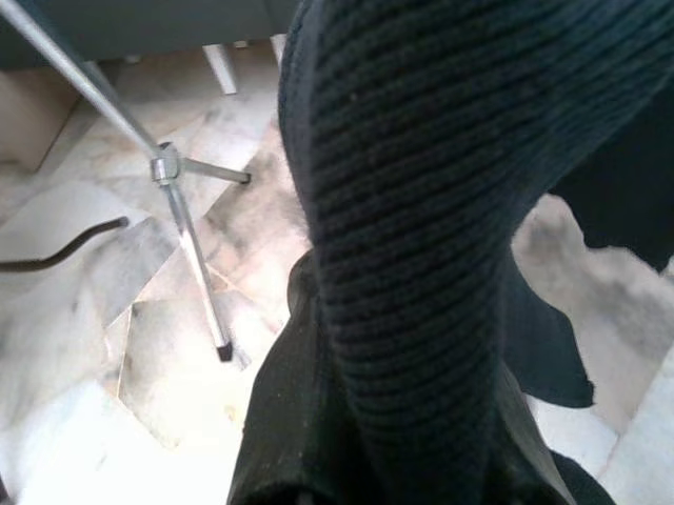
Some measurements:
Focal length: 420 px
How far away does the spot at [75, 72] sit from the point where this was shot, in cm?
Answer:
About 48.6 cm.
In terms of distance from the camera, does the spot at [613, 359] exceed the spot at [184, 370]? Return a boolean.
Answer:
False
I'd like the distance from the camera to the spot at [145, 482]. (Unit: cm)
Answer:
Maybe 69.3 cm.
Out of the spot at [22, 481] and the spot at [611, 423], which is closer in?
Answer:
Should be the spot at [611, 423].
